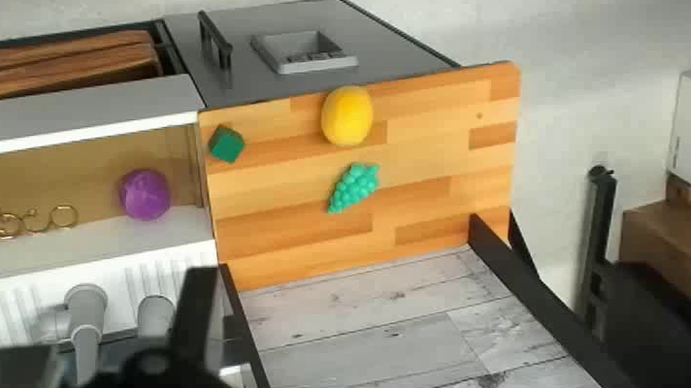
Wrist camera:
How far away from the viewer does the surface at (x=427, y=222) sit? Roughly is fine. 897 millimetres.
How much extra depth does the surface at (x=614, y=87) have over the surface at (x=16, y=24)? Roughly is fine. My estimate is 341 millimetres.
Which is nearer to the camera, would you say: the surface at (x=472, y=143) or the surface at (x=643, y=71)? The surface at (x=472, y=143), by the look of it.
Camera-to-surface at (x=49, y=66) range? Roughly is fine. The camera is 1011 millimetres from the surface at (x=49, y=66).
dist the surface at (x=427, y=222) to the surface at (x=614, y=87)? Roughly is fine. Close to 828 millimetres.
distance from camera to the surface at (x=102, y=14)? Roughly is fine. Approximately 1230 millimetres.
